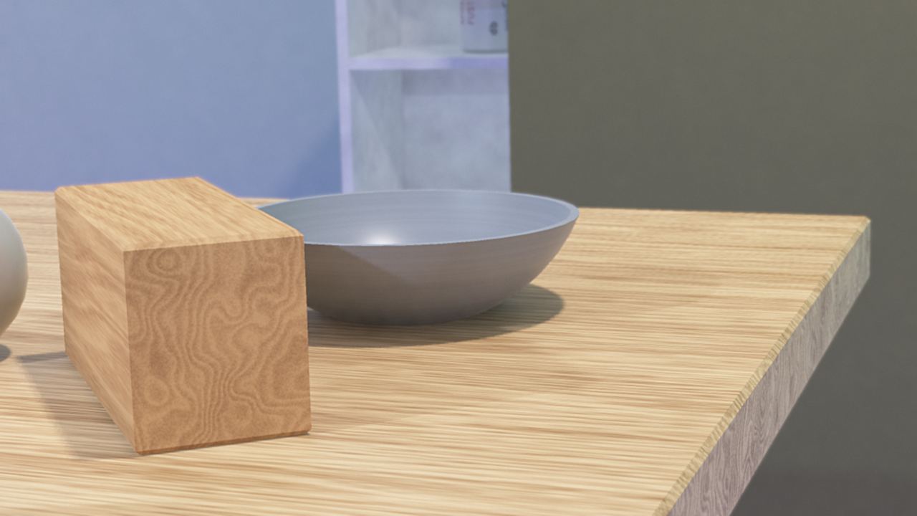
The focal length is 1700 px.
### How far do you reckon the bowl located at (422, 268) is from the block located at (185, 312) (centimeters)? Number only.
12.6

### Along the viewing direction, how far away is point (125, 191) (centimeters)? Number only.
52.2

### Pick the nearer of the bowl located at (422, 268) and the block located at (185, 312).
block

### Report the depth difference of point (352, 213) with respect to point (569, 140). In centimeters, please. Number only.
-97.3

